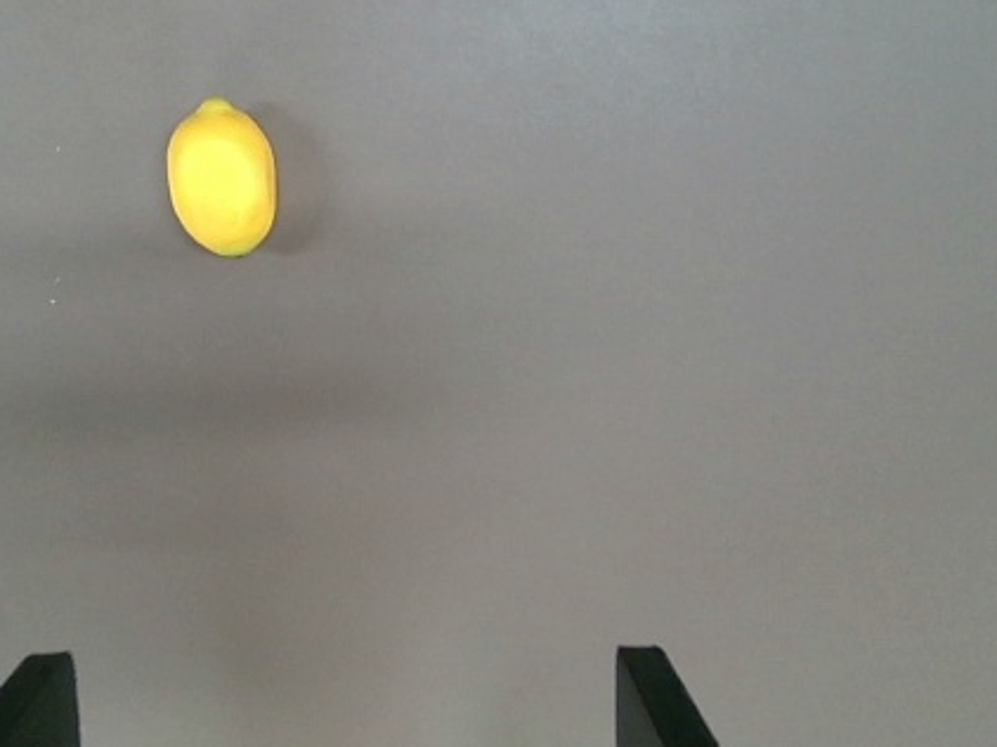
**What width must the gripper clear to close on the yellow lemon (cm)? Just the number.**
6.0

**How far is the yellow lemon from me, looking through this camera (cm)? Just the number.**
50.6

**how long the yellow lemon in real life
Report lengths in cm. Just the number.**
8.7

